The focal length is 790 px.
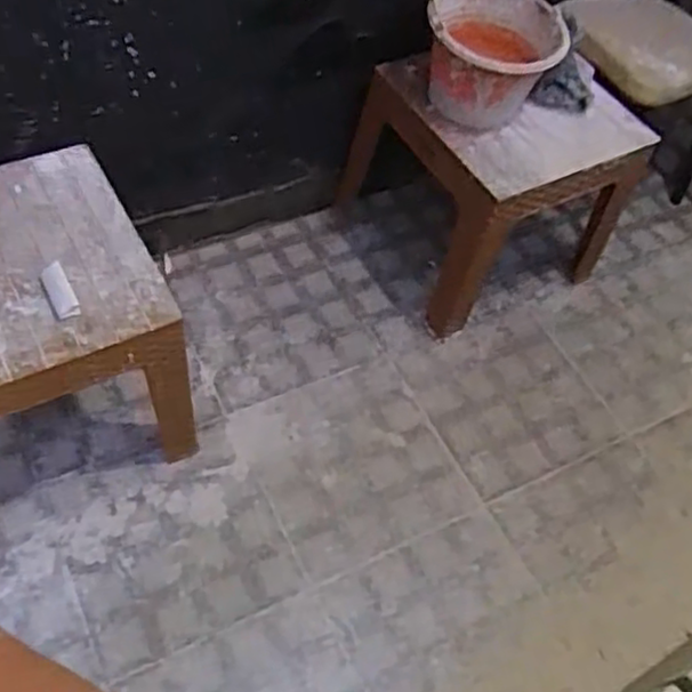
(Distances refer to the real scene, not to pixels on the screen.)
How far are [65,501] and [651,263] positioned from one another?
1493 millimetres

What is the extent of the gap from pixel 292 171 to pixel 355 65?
1.015 ft

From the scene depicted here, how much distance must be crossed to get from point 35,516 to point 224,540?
358 mm

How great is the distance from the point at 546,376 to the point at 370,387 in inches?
15.71

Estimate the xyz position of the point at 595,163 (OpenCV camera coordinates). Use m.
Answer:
(0.485, -0.357, 1.566)

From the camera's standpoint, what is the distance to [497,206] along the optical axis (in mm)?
1539

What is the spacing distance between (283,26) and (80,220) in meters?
0.541

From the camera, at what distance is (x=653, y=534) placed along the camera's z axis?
5.340ft

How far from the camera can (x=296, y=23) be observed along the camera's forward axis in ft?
4.864

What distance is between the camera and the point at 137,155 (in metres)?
1.544

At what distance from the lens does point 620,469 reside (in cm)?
171.3

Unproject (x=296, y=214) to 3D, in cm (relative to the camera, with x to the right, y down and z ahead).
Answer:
(-12.6, -33.0, 195.7)

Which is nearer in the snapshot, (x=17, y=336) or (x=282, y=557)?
(x=17, y=336)

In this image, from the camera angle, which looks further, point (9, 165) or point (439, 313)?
point (439, 313)

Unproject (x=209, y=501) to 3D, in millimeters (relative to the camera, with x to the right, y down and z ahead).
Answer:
(-270, 305, 1556)

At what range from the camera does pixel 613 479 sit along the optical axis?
170.3 centimetres

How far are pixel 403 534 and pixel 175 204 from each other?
846 mm

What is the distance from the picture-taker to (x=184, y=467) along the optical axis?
1.588 m

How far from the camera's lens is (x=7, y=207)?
1304 mm

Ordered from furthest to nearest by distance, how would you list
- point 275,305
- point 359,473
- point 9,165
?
point 275,305 → point 359,473 → point 9,165

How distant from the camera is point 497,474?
65.87 inches

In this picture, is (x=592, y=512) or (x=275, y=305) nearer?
(x=592, y=512)

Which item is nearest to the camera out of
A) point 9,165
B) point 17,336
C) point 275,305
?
point 17,336
